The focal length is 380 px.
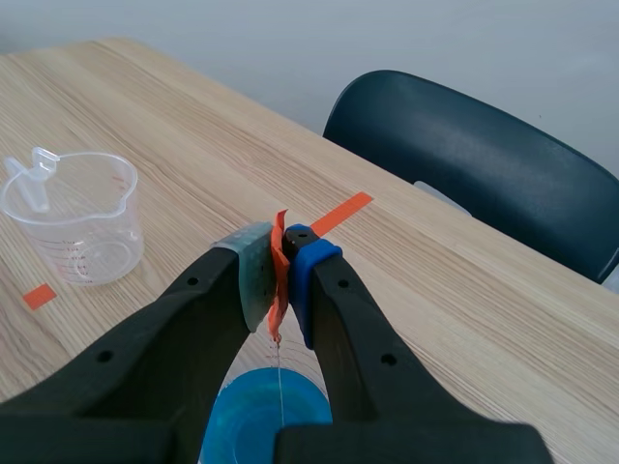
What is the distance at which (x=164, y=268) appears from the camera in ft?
1.143

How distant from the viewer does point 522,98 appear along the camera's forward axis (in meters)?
1.065

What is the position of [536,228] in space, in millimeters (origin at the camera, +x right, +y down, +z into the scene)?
(272, -2, 463)

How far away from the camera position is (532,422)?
27.8 cm

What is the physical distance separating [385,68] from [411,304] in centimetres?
83.2

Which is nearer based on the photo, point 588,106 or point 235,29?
point 235,29

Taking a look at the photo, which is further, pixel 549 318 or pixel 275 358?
pixel 549 318

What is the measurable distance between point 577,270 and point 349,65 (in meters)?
0.782

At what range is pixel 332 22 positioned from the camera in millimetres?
930

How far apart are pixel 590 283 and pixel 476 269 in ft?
0.402

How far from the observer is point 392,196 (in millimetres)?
464

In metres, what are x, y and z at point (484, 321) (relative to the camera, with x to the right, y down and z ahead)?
(0.153, 0.083, 0.342)

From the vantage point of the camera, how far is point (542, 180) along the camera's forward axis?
1.517ft

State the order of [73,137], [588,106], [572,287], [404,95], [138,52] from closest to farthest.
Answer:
1. [572,287]
2. [73,137]
3. [404,95]
4. [138,52]
5. [588,106]

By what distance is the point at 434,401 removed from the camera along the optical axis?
0.188ft

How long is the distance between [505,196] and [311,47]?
2.269ft

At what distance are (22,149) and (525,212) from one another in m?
0.628

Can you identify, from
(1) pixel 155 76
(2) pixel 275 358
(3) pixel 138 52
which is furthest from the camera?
(3) pixel 138 52

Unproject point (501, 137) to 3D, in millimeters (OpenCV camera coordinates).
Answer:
(248, -123, 501)

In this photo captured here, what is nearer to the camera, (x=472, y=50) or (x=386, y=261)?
(x=386, y=261)

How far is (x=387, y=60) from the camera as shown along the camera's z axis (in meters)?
0.990

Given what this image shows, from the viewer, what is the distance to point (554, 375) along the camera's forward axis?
30.9cm

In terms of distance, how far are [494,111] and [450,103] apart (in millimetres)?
61
